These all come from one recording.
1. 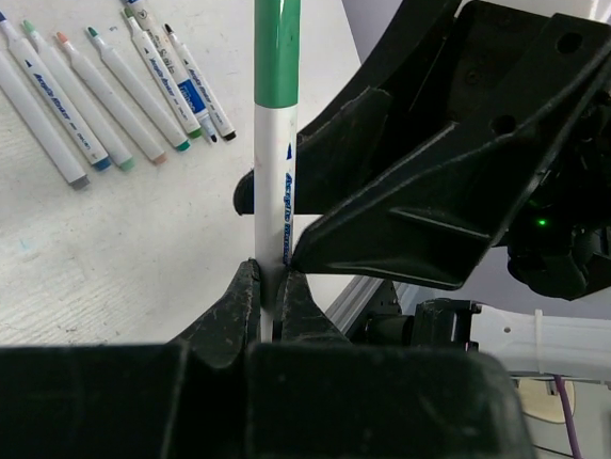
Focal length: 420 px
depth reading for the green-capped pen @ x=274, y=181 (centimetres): 12.6
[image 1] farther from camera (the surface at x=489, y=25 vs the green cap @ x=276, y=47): surface at x=489, y=25
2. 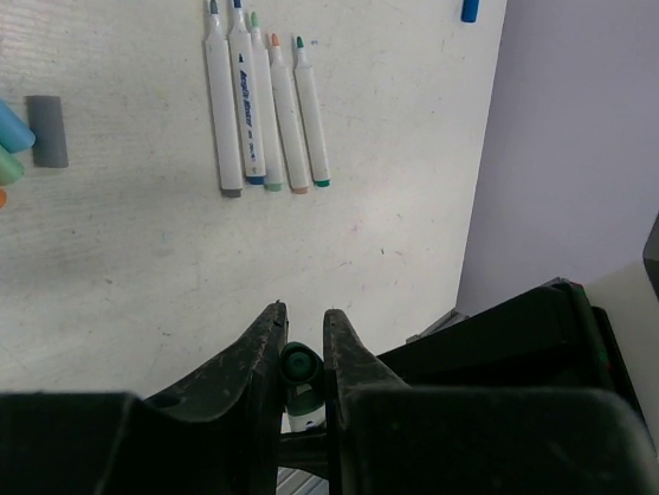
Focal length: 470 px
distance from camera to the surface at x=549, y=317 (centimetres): 14.7
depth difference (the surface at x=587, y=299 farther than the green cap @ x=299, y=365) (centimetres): 3.5
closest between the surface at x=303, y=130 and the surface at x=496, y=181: surface at x=303, y=130
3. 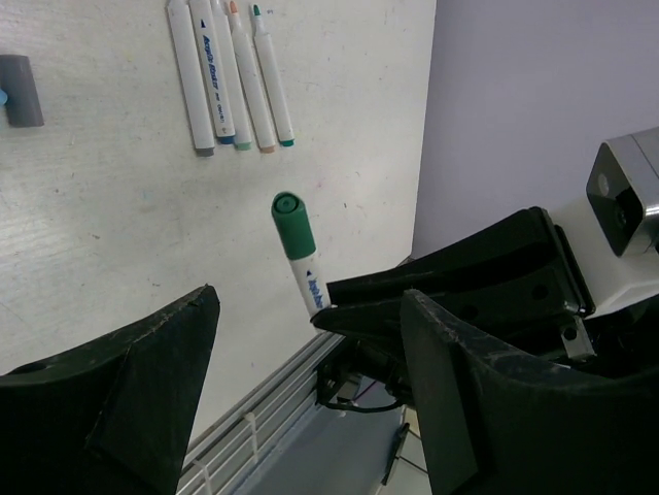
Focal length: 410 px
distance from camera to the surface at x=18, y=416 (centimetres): 5.4
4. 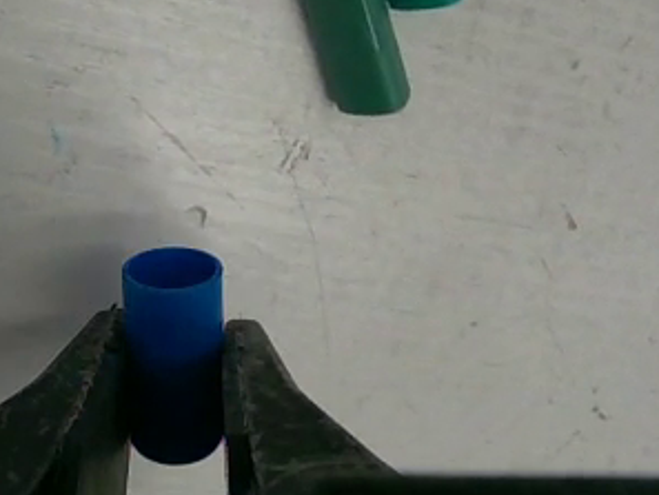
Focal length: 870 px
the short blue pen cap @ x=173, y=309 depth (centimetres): 12.2
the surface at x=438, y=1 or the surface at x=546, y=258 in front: surface at x=438, y=1
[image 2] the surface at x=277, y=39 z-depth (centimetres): 30.0
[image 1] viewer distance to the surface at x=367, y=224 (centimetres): 13.2
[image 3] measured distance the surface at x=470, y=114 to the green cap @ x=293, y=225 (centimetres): 63.7
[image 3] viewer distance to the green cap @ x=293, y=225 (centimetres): 15.0
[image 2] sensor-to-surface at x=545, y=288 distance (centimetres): 15.3
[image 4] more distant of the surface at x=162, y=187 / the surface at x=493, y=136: surface at x=493, y=136
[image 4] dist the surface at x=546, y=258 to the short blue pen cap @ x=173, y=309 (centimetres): 9.6
